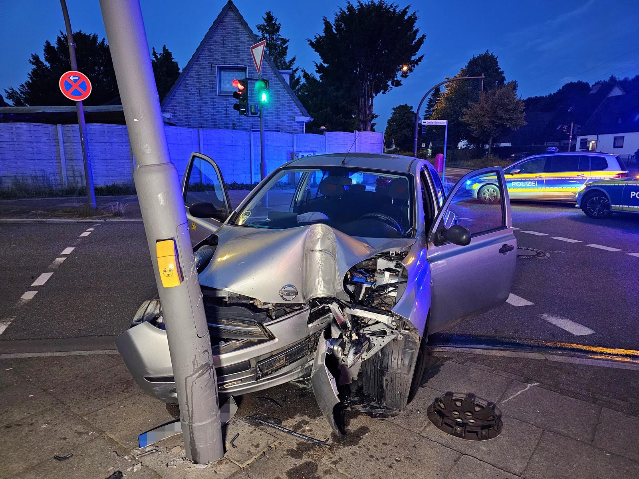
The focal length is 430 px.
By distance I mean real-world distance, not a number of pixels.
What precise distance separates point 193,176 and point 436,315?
491cm

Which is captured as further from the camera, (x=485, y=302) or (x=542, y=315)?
(x=542, y=315)

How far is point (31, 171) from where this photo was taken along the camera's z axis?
15656 mm

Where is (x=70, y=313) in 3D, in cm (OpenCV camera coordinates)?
(-275, 81, 476)

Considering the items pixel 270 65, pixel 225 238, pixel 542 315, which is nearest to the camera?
pixel 225 238

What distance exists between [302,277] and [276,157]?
18993 mm

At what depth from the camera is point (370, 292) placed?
115 inches

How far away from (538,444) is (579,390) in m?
0.89

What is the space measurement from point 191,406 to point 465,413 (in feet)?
5.98

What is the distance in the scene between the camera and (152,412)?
2.91 metres

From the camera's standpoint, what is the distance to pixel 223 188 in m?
4.16

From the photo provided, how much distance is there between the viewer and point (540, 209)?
1420 cm

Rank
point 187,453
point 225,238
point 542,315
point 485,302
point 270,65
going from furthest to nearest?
point 270,65
point 542,315
point 485,302
point 225,238
point 187,453

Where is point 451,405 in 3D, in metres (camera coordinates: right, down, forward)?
(0.93, 1.18, 3.05)

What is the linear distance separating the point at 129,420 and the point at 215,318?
3.10ft

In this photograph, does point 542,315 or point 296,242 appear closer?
point 296,242

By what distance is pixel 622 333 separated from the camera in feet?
14.4

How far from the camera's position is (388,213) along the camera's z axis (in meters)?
3.84

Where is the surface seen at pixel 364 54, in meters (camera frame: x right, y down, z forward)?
(3.77, -15.72, 36.53)

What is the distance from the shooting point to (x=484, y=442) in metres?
2.66

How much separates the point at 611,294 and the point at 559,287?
0.59 m

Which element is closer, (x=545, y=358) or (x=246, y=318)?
(x=246, y=318)

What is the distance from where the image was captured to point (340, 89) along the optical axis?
128ft
